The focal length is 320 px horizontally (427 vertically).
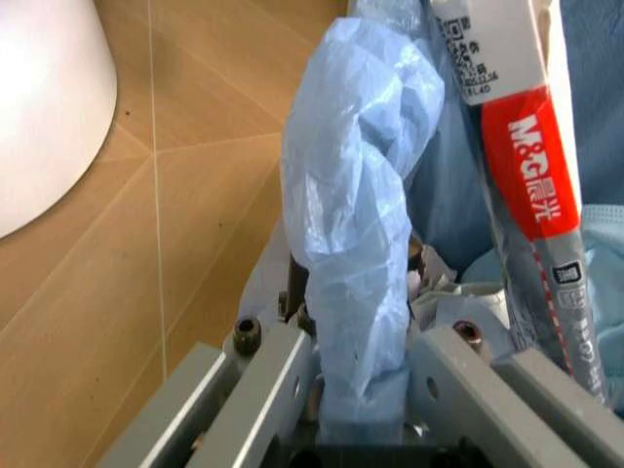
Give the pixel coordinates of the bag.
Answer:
[356,195]

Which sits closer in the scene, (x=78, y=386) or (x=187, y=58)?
(x=78, y=386)

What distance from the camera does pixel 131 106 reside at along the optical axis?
1.498ft

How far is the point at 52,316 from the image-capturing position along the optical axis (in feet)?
1.146

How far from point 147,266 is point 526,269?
15.21 inches

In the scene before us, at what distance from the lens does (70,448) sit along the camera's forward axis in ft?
1.025

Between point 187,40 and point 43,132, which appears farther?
point 187,40

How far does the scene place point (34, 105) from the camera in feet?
1.032

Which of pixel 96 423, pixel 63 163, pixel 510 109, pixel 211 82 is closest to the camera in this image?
pixel 510 109

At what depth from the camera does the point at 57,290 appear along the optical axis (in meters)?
0.360

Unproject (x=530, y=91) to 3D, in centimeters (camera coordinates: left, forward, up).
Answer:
(-5.7, 8.0, 2.7)

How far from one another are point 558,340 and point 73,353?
1.376ft

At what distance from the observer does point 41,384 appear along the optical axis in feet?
1.071

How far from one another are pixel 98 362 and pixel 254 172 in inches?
9.93

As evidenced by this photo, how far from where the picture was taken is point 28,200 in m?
0.357

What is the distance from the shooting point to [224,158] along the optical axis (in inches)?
17.66

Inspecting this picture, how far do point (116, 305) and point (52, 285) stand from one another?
0.246ft

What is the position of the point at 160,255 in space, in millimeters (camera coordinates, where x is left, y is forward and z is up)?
(184, 390, -19)
